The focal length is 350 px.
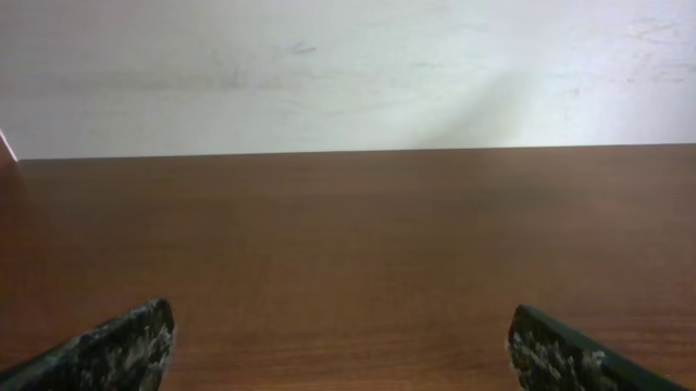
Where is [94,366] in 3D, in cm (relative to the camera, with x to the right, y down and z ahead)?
(-4.7, 3.2, 6.5)

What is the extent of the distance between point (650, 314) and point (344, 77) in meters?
0.479

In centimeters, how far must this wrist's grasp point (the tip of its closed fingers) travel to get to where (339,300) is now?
24.3

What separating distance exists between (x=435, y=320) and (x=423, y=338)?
0.074ft

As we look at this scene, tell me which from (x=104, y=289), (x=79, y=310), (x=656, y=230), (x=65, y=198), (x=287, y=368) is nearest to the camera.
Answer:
(x=287, y=368)

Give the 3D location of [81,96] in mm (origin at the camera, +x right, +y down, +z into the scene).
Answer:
(-437, -163, 570)

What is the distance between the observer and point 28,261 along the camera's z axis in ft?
1.256

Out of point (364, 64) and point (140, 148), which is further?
point (140, 148)

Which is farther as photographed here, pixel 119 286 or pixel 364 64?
pixel 364 64

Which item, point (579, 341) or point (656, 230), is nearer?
point (579, 341)

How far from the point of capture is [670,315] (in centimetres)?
30.8

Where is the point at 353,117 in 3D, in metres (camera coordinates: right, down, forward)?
(0.009, -0.133, 0.601)

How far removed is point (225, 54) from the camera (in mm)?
547

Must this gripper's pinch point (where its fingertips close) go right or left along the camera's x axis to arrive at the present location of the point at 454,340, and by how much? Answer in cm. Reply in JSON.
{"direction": "right", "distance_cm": 8.7}

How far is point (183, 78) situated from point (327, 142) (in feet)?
0.834

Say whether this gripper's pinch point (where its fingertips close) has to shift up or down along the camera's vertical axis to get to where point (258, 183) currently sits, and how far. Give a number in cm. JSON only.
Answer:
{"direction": "up", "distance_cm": 5.4}

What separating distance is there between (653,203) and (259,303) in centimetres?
51.7

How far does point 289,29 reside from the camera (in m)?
0.531

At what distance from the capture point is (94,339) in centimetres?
6.8

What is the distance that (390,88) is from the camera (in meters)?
0.579

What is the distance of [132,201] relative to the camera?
0.492 metres

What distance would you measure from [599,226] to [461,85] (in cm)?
29.3

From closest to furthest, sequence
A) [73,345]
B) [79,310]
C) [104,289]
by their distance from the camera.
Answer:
[73,345] < [79,310] < [104,289]

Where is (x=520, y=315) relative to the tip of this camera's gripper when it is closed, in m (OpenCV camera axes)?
(0.047, -0.002, -0.002)

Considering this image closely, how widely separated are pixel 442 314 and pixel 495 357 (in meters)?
0.054

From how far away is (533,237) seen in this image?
0.409 m

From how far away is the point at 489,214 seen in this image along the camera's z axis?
0.451 metres
